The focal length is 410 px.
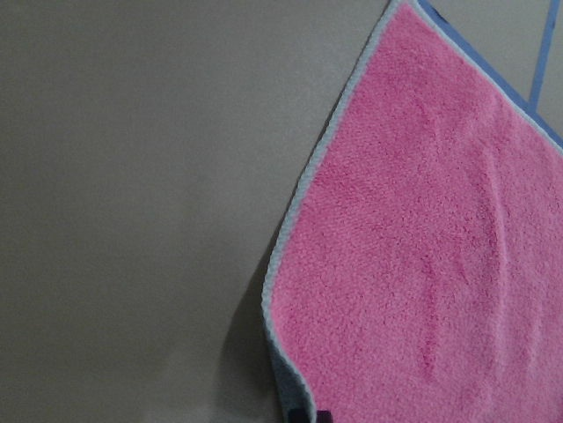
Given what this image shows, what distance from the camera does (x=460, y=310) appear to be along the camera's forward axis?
224 mm

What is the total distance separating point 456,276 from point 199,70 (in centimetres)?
17.1

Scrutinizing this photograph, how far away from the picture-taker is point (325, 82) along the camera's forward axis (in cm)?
20.1

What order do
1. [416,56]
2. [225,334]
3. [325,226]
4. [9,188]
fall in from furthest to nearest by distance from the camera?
[416,56] → [325,226] → [225,334] → [9,188]

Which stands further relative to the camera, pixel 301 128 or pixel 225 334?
pixel 301 128

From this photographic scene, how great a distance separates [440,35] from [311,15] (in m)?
0.091

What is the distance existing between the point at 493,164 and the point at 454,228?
57mm

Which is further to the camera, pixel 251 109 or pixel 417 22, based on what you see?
pixel 417 22

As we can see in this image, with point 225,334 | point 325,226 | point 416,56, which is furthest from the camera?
point 416,56

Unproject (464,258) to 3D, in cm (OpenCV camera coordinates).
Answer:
(10.3, 2.5, 23.0)

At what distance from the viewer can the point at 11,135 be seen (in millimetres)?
137

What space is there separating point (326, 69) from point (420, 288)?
0.398 feet

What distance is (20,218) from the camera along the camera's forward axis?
0.136m

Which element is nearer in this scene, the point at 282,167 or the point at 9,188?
the point at 9,188

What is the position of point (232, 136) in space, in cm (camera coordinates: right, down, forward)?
(-2.1, -3.3, 17.5)

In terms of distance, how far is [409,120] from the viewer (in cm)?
22.2

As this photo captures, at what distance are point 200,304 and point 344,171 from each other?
0.092 meters

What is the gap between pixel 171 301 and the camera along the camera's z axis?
15.7cm

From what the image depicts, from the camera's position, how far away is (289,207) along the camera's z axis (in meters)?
0.185

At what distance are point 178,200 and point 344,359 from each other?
10.3 centimetres

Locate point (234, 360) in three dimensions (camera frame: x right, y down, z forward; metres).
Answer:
(-0.019, 0.060, 0.166)

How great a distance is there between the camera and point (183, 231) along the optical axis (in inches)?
6.36

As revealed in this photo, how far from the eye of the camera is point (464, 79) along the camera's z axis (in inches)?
9.74
